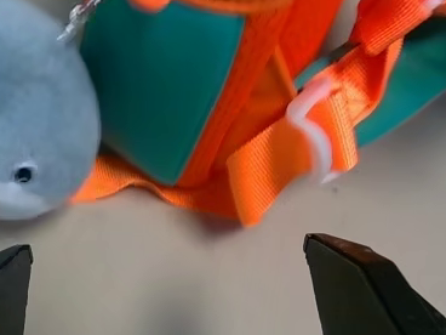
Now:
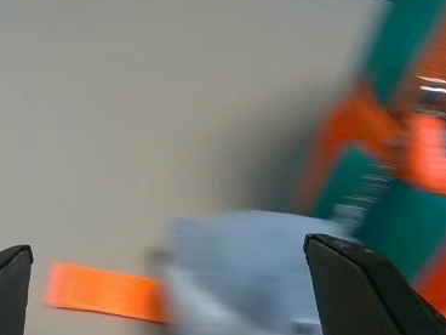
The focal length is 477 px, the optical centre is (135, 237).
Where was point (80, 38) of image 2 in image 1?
out of view
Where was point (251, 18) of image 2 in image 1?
out of view
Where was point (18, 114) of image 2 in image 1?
out of view
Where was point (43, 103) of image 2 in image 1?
out of view
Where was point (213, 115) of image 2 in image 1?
out of view
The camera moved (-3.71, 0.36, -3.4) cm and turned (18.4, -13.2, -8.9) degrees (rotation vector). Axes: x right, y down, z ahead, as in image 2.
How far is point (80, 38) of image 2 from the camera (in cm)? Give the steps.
In image 1: out of view, so can't triangulate
Depth ≈ 43.0 cm
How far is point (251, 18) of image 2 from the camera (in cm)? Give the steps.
In image 1: out of view, so can't triangulate
Depth ≈ 53.1 cm
